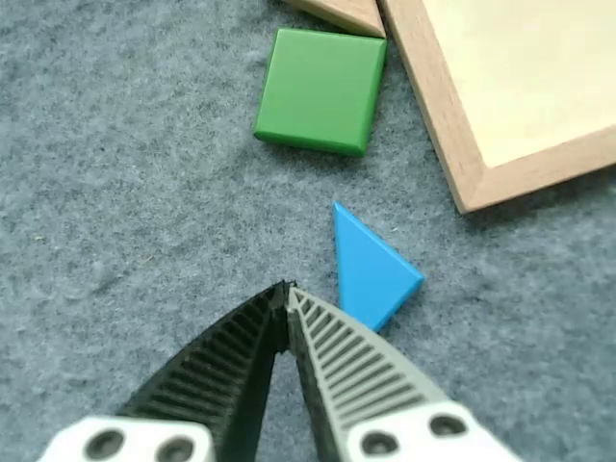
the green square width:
1.4 in
